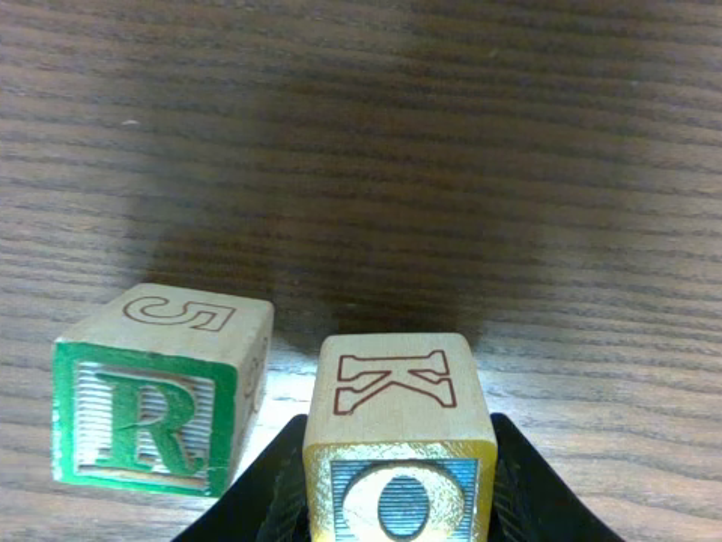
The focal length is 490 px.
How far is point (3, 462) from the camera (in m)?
0.117
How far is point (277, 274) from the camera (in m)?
0.107
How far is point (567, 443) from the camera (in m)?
0.122
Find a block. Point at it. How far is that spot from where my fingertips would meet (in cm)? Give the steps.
Where the fingertips would meet: at (385, 444), depth ~ 9.5 cm
Block: at (161, 360), depth ~ 8.0 cm
Ahead = object depth - fingertip depth = 8.0 - 9.5 = -1.5 cm
Right of the fingertips ~ -3.7 cm
Down from the fingertips ~ -1.9 cm
Distance = sqrt(ahead**2 + right**2 + down**2) = sqrt((-1.5)**2 + (-3.7)**2 + (-1.9)**2) = 4.4 cm
